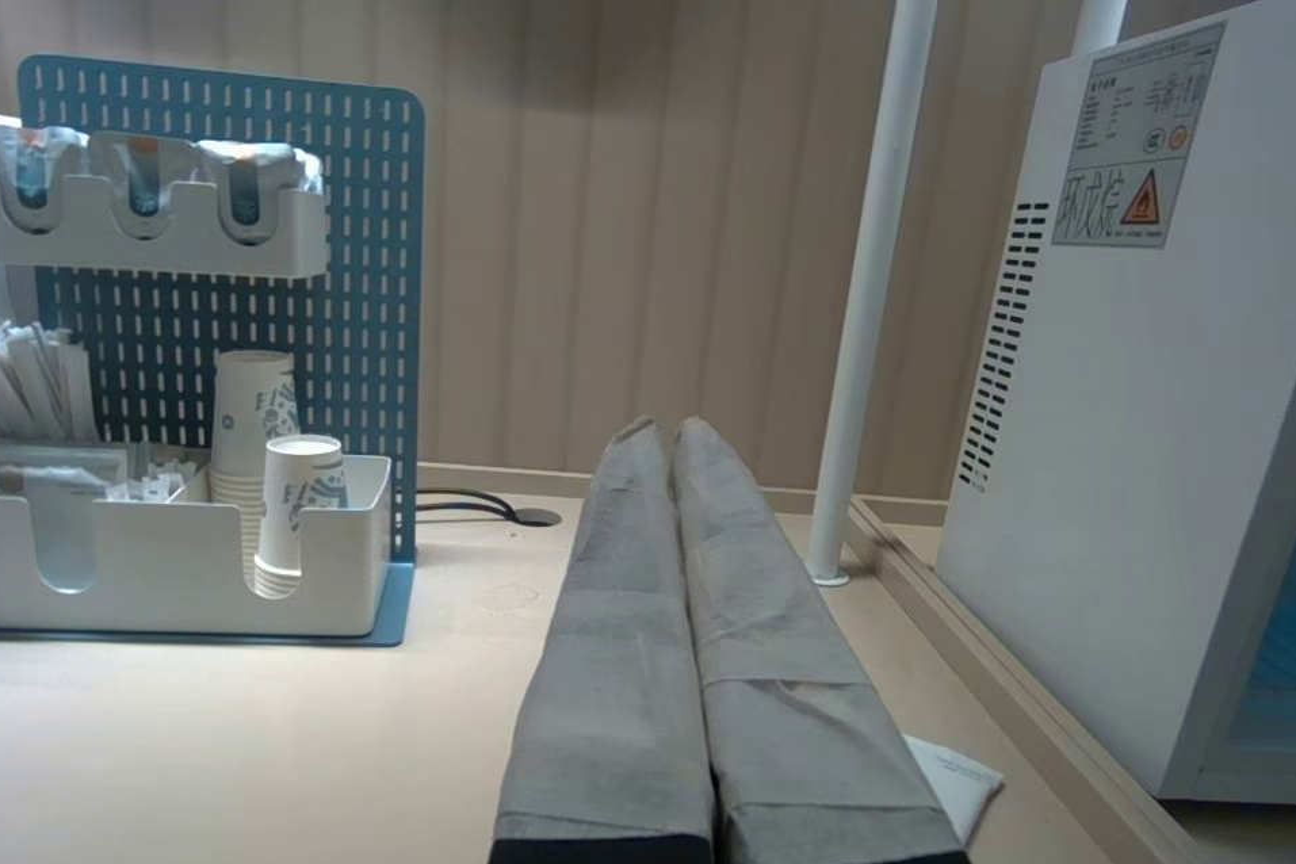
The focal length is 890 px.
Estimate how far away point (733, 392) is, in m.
1.01
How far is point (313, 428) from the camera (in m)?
0.74
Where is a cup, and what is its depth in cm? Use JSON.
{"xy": [304, 455], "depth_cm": 61.5}
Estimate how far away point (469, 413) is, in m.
1.01
